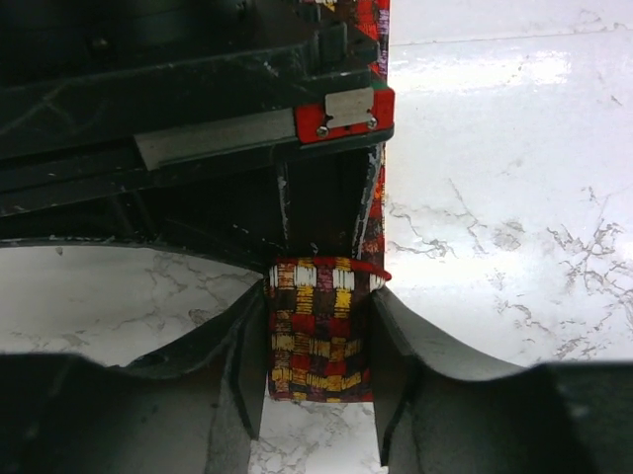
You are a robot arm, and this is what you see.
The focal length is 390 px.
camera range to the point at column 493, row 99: 6.1 in
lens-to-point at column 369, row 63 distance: 3.1 in
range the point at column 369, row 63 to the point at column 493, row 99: 3.8 in
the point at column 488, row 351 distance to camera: 6.7 in
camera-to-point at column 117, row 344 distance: 6.6 in
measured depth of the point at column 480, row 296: 6.6 in
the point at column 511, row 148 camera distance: 6.2 in
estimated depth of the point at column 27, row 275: 6.4 in
